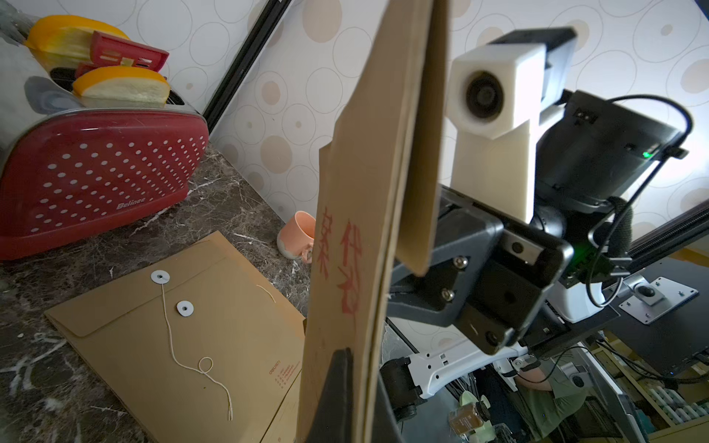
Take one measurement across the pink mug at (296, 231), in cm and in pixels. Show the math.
True size ≈ 11.6 cm
Edges: (293, 259), (299, 211)
Size in pixels = √((299 − 293)² + (259 − 211)²) = 48 px
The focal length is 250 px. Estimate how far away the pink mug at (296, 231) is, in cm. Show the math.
Depth = focal length × true size ÷ size in pixels = 250 × 11.6 ÷ 48 = 60.4 cm
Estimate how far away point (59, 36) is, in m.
0.256
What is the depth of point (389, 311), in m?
0.128
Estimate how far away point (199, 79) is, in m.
0.631
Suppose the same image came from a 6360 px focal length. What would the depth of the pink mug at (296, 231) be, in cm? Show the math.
Depth = focal length × true size ÷ size in pixels = 6360 × 11.6 ÷ 48 = 1537.0 cm
